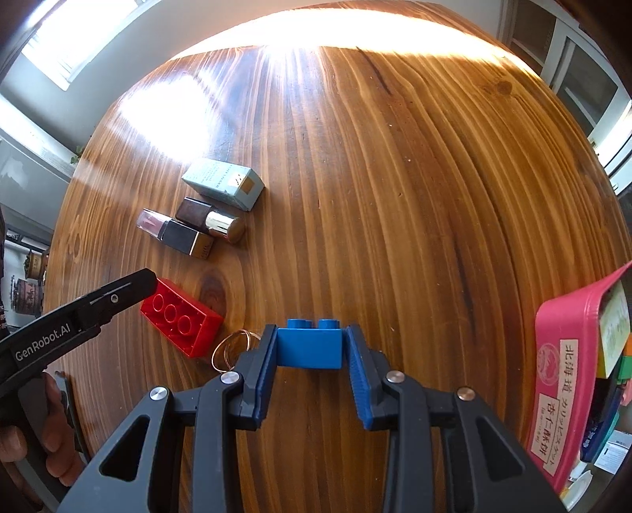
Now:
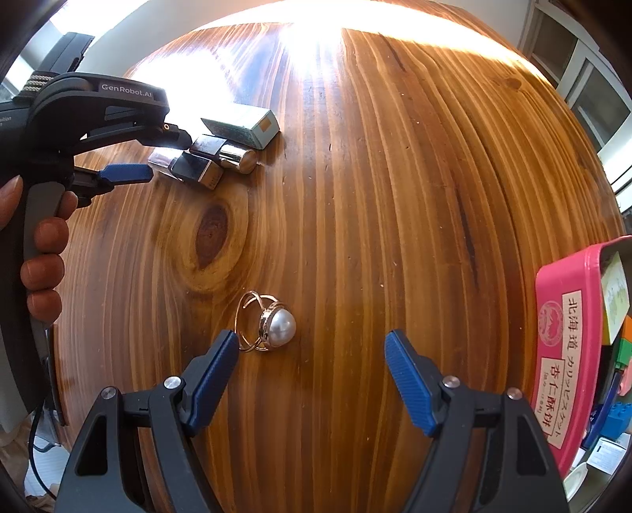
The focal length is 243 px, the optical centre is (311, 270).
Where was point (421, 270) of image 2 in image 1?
[418, 333]
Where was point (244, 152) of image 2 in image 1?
[230, 221]
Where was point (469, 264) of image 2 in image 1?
[467, 319]
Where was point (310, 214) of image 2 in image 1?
[305, 285]
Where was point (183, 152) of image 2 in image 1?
[170, 220]
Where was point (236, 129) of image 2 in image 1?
[218, 193]
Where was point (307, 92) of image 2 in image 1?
[289, 134]
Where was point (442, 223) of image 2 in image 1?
[440, 280]
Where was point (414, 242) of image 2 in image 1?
[412, 306]
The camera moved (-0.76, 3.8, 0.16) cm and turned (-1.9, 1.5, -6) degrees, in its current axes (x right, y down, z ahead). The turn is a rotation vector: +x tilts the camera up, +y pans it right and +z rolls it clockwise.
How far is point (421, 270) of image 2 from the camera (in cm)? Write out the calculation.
Match in image 1: (418, 333)
Lens distortion: too large to triangulate
Depth ≈ 12.8 cm
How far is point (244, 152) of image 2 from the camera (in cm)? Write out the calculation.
Match in image 1: (230, 221)
Lens distortion: too large to triangulate
Depth ≈ 14.6 cm
